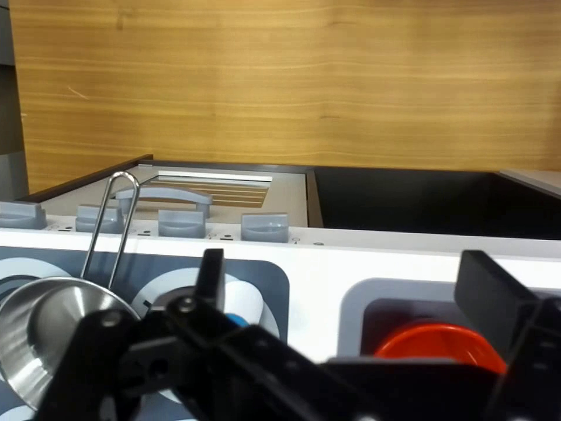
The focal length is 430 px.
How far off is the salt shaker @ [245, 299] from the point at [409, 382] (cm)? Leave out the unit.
21.2
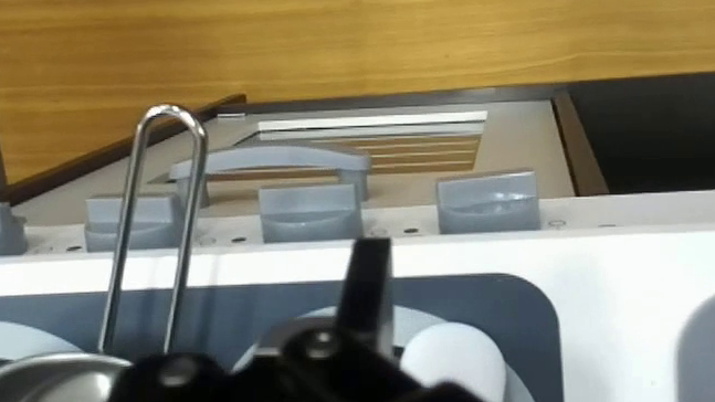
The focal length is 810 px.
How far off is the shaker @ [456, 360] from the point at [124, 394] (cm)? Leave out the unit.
16.0
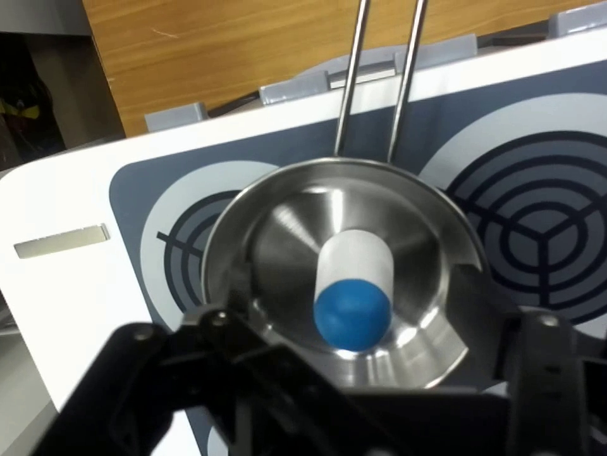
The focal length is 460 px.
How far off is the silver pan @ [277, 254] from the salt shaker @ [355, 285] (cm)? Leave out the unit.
5.4
